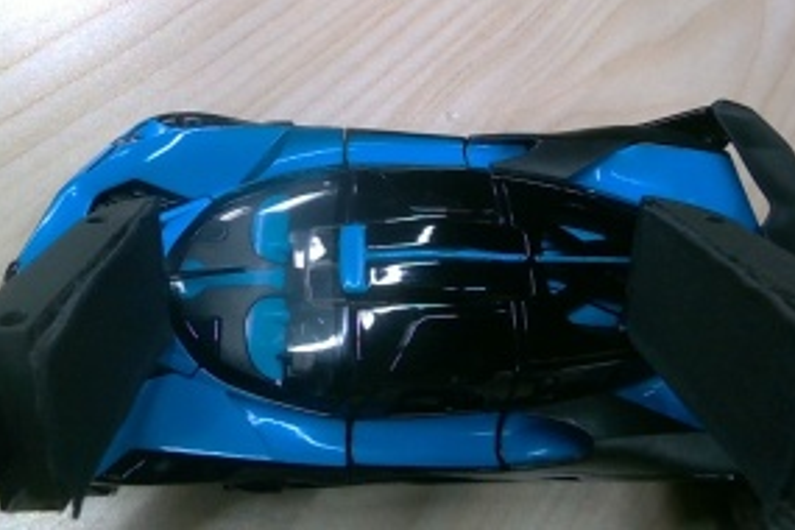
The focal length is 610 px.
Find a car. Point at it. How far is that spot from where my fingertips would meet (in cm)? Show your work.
Where the fingertips would meet: pixel (389, 235), depth ≈ 11.4 cm
Car: pixel (397, 271), depth ≈ 9.6 cm
Forward = object depth - fingertip depth = 9.6 - 11.4 = -1.8 cm
Right of the fingertips ≈ 0.0 cm
Down from the fingertips ≈ 0.5 cm
Total distance = √(forward² + right² + down²) = √((-1.8)² + 0.0² + 0.5²) = 1.9 cm
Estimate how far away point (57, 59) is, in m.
0.15
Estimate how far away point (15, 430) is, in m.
0.06
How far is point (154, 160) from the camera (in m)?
0.12
